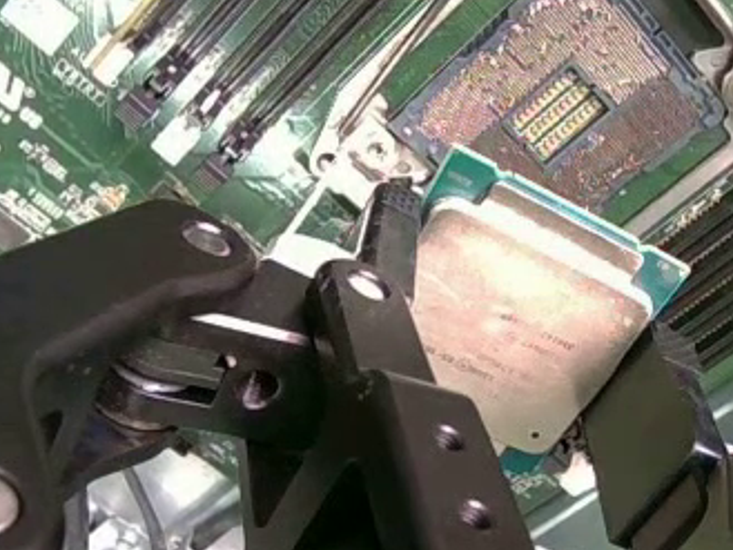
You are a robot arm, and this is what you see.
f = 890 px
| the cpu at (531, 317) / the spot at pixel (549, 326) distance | 0.003 m |
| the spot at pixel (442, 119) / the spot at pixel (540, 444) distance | 0.083 m |
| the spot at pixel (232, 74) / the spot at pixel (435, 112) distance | 0.046 m |
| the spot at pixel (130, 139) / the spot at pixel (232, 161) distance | 0.028 m |
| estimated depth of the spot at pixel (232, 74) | 0.202 m |
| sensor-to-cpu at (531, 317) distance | 0.144 m |
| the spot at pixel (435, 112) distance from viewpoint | 0.203 m |
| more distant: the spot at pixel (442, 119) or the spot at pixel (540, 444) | the spot at pixel (442, 119) |
